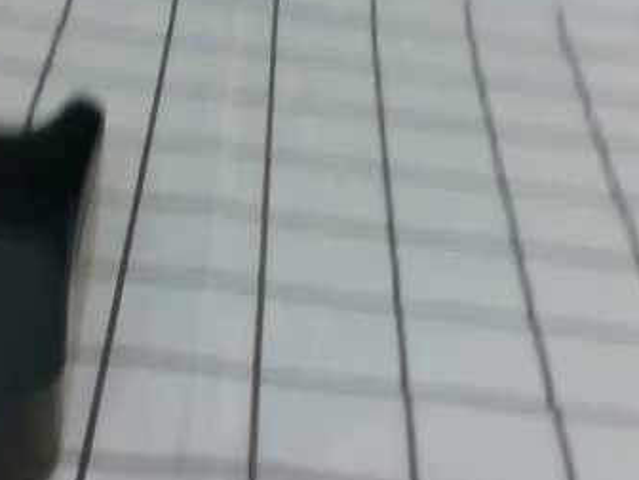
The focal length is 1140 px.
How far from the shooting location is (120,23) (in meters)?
0.529

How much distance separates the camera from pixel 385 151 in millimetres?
483

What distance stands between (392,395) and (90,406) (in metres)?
0.096

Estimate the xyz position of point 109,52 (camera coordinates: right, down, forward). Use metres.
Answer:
(-0.094, -0.084, 0.508)

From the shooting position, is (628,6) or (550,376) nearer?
(550,376)

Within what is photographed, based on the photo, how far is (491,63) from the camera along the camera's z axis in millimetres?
557

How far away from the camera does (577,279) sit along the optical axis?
0.435 m

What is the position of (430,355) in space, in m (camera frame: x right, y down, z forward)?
(0.037, 0.039, 0.388)

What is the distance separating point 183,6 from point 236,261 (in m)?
0.190

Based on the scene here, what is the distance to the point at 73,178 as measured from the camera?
410mm

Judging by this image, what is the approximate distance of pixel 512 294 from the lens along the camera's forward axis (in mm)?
421

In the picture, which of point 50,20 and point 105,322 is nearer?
point 105,322

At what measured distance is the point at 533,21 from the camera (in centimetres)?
59.8

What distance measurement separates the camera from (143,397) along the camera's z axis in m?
0.351

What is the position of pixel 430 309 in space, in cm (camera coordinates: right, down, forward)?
(3.9, 2.5, 40.7)

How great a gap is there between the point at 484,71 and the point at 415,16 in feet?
0.181

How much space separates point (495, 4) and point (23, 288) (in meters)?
0.329

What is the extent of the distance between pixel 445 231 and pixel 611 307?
67 millimetres

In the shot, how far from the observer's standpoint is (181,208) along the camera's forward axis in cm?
42.8

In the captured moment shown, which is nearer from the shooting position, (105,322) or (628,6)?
(105,322)

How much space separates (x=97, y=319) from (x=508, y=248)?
6.40 inches

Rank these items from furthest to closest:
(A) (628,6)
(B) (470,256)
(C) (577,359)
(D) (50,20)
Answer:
(A) (628,6)
(D) (50,20)
(B) (470,256)
(C) (577,359)

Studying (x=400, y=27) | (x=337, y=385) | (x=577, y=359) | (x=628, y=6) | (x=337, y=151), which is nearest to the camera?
(x=337, y=385)
